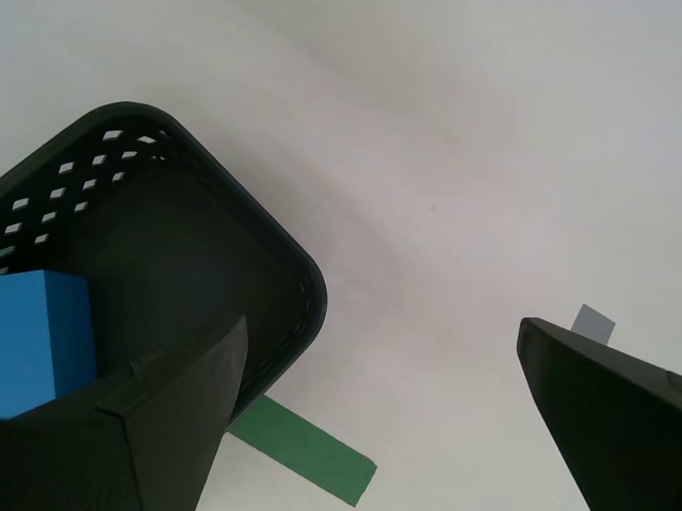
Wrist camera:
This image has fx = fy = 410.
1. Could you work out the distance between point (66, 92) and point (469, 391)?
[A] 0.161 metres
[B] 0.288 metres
[B]
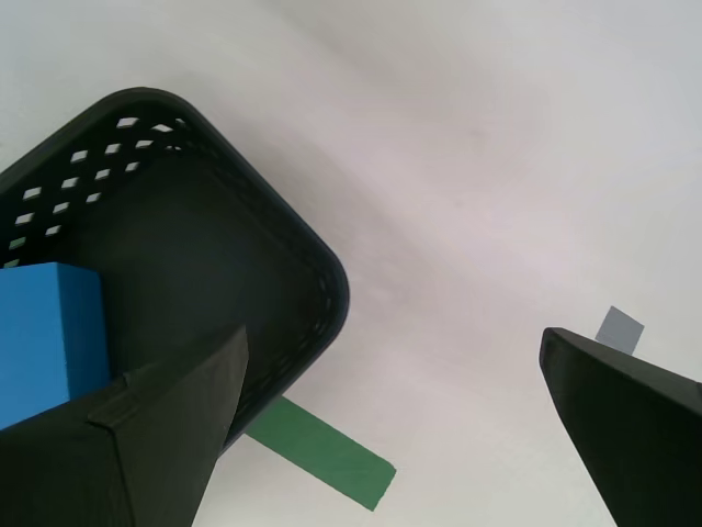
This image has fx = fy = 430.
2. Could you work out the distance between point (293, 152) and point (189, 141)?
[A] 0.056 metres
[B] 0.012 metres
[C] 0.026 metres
[A]
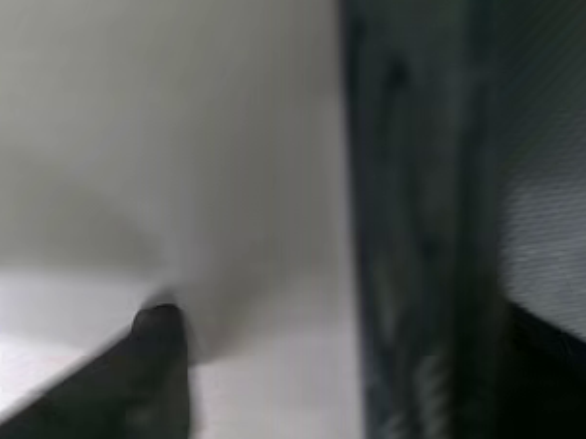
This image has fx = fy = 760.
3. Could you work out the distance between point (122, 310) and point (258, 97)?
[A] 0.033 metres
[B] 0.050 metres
[A]
